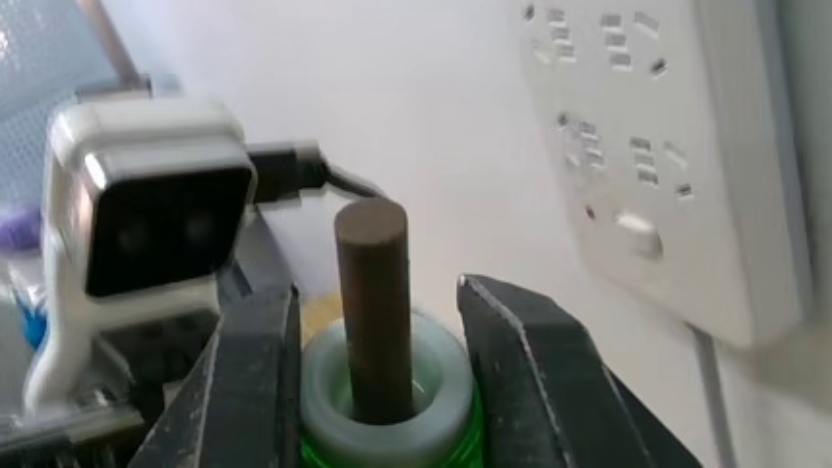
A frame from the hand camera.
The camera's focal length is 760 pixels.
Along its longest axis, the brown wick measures 2.5 centimetres.
